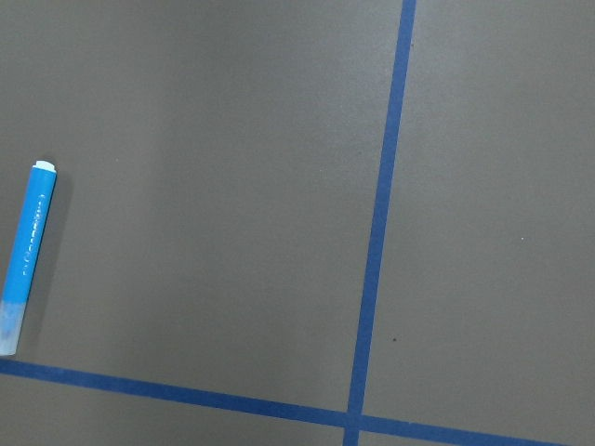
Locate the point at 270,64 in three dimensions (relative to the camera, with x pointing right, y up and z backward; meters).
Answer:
(-0.021, 0.119, -0.325)

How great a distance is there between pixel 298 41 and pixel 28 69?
20.7 cm

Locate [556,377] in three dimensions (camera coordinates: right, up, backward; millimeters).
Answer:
(178, -108, -294)

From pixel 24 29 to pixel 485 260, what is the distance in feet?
1.27

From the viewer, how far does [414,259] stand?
305 millimetres

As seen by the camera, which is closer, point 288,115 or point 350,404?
point 350,404

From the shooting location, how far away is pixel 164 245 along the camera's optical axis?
12.09 inches

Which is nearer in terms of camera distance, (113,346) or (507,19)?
(113,346)

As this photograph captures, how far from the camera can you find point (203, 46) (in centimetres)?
32.7

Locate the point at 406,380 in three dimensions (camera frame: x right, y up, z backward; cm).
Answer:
(7.5, -10.9, -29.5)

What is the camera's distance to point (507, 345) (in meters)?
0.30

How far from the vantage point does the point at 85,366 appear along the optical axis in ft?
0.97

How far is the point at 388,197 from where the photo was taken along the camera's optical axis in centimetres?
31.2

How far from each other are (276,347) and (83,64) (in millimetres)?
257

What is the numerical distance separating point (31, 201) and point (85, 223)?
3.9 centimetres

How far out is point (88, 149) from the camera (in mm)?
316

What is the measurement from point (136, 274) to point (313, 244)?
0.13m

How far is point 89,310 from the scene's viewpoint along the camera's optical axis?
301 mm

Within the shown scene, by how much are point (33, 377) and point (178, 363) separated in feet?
0.33

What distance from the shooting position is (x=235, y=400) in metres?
0.29
